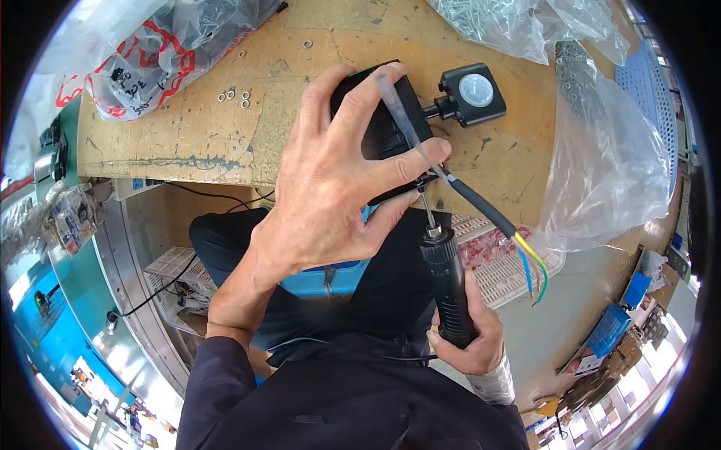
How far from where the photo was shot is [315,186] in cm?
14.1

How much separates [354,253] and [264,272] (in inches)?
3.41

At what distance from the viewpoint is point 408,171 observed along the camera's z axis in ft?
0.478

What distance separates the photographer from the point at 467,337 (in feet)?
0.740

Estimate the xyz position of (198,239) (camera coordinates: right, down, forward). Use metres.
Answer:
(-0.373, 0.035, 0.454)

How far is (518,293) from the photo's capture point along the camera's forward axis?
84.4cm

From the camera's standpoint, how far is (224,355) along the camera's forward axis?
20.5cm

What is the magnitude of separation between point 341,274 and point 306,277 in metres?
0.093

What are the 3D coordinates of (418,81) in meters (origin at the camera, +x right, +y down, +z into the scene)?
(0.054, -0.124, 0.167)

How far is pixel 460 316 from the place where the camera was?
0.705 ft

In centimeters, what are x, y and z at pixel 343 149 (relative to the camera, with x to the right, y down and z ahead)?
(-0.8, -4.6, 13.7)

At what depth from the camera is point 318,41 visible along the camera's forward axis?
15.4 centimetres

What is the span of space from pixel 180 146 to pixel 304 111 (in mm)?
160

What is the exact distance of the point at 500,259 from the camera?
1039 mm

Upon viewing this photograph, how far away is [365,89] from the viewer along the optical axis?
0.411 feet

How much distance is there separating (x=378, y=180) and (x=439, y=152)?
51 millimetres

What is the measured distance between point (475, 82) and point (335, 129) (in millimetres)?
99

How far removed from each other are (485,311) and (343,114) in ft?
0.740
